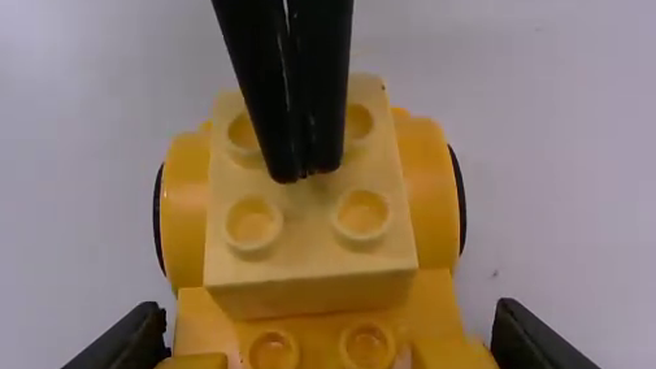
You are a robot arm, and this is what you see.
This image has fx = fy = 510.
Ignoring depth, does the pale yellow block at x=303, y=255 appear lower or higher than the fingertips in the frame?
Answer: higher
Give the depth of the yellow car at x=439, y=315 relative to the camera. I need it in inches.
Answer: 3
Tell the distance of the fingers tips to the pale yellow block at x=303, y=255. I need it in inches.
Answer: 1
